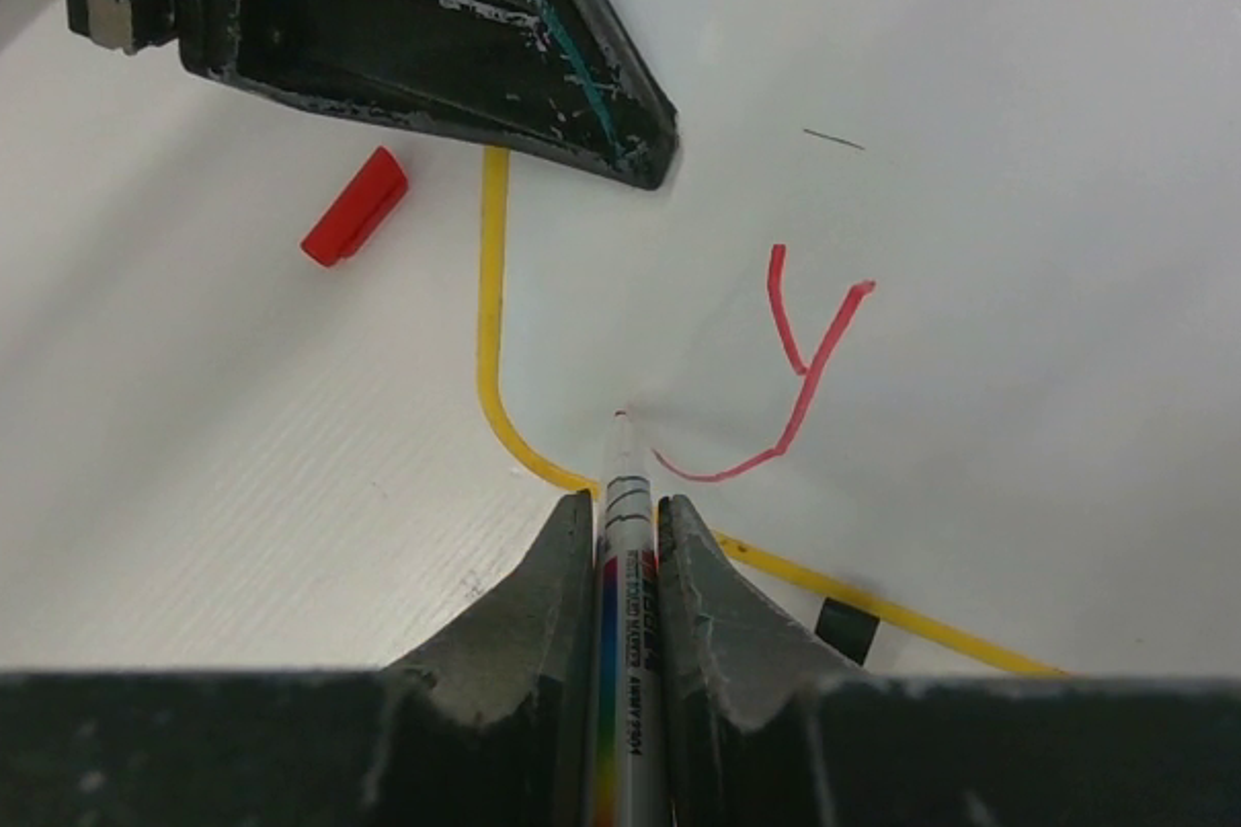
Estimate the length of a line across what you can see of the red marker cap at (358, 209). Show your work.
True size: about 4.2 cm
Edge pixels: (316, 261), (397, 163)
Apparent size = sqrt((397 - 316)^2 + (261 - 163)^2) = 127 px
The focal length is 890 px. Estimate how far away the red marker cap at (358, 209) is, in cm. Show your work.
Depth = focal length * true size / apparent size = 890 * 4.2 / 127 = 29.4 cm
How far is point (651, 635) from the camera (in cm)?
11.2
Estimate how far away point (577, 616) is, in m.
0.095
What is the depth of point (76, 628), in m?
0.259
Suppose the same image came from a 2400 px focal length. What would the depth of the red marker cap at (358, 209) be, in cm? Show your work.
Depth = focal length * true size / apparent size = 2400 * 4.2 / 127 = 79.4 cm
